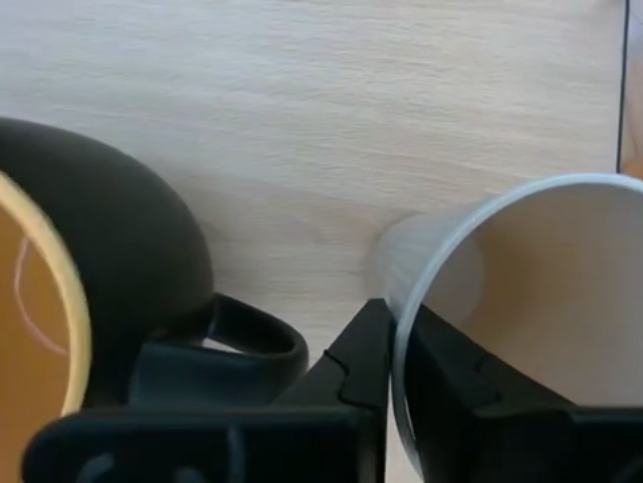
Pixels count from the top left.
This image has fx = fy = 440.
Q1. Compare the depth of the surface at [494, 456] and the surface at [288, 77]; which is closer to the camera?
A1. The surface at [494, 456]

Q2. How far back from the lens is the surface at [351, 239]? Answer in inches.
A2. About 7.4 inches

Q3. At what distance from the camera does the surface at [540, 329] appear? Answer in inches.
A3. About 5.7 inches

Q4. Taking depth into account, what's the distance between the surface at [494, 456] and the surface at [288, 77]? Answer in inches.
A4. About 6.6 inches

Q5. What's the distance to the surface at [295, 313] from the camera position? Answer in inches.
A5. About 7.5 inches

Q6. The surface at [90, 239] closer than the surface at [215, 91]?
A6. Yes

Q7. how far apart the surface at [540, 329] and the surface at [351, 239]
Answer in inches.
A7. About 3.3 inches

